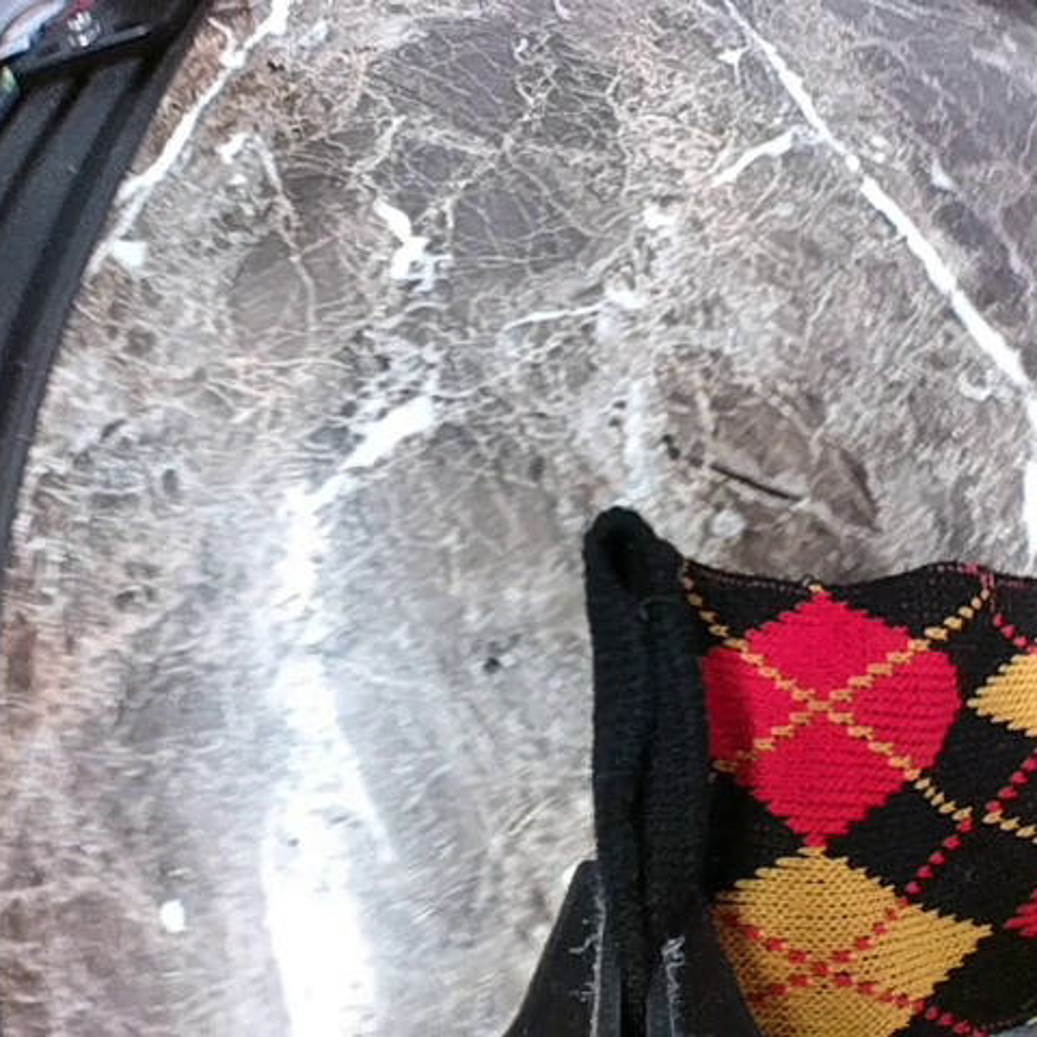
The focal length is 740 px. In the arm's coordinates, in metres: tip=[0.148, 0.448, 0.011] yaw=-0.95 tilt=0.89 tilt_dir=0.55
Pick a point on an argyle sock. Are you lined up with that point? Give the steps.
Argyle sock: at (960, 798)
Where the gripper would land if lowered straight down: (629, 894)
Offset right in the image ≈ 0.050 m
Offset up in the image ≈ 0.011 m
Image right, in the arm's axes = (cos(yaw), sin(yaw)) = (cos(-0.95), sin(-0.95)) = (0.582, -0.813)
Image up, in the arm's axes = (-sin(yaw), cos(yaw)) = (0.813, 0.582)
Move = offset right × image right + offset up × image up = 0.050 × (0.582, -0.813) + 0.011 × (0.813, 0.582) = (0.038, -0.034) m
Target = tip + move = (0.148, 0.448) + (0.038, -0.034) = (0.186, 0.414) m
Length of the move = √(0.038² + (-0.034)²) = 0.051 m
Lined up (within 0.02 m)? 0.051 ≥ 0.02, so no
